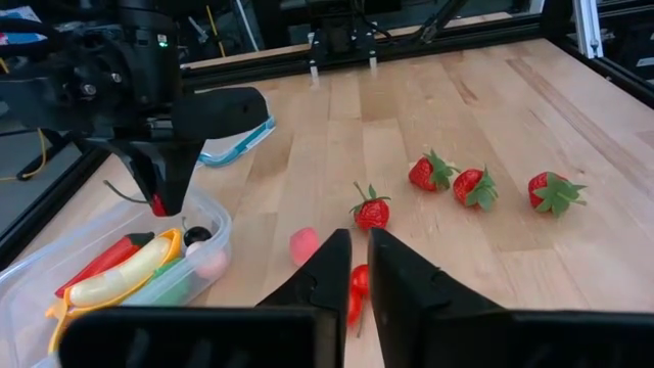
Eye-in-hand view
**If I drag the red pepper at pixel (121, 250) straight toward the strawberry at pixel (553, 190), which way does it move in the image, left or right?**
right

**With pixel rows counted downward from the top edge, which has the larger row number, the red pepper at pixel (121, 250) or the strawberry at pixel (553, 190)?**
the red pepper

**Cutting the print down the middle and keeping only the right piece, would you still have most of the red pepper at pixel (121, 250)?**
no

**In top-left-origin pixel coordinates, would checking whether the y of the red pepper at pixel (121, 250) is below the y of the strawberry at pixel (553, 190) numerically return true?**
no

